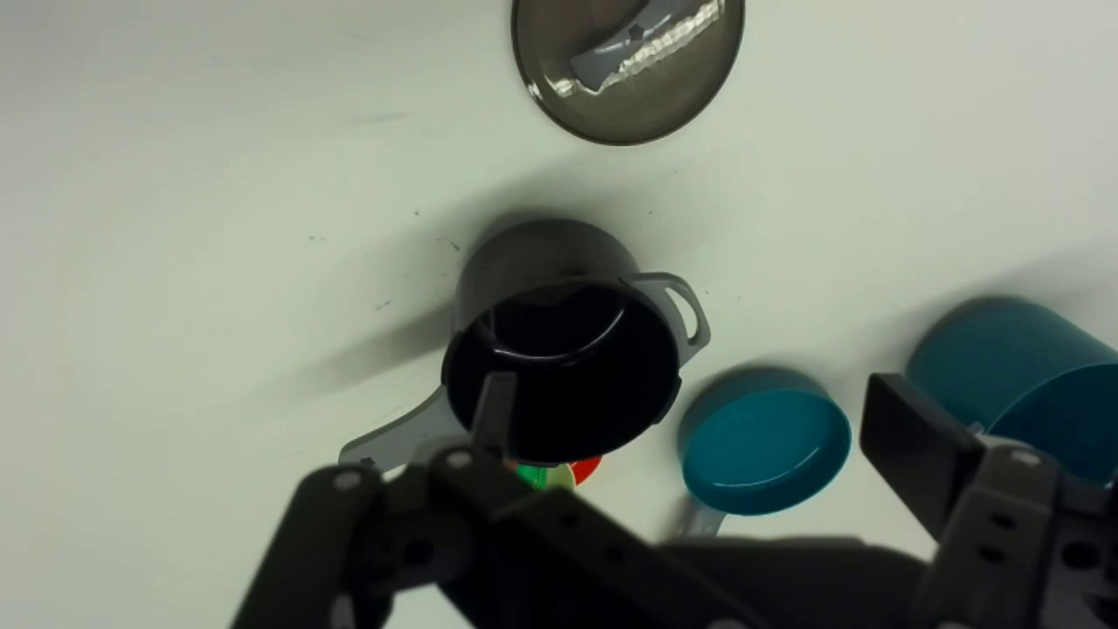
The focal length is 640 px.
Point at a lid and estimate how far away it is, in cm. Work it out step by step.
Pixel: (638, 108)
Edges: (520, 72), (729, 72)
Size in the image = 729 - 520 = 209 px
True size ≈ 10.7 cm
Distance = focal length × true size / size in the image = 640 × 10.7 / 209 = 32.8 cm
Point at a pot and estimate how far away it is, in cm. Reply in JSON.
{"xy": [576, 384], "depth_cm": 38.1}
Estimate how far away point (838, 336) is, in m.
0.423
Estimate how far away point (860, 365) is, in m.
0.438
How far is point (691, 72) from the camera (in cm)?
32.6
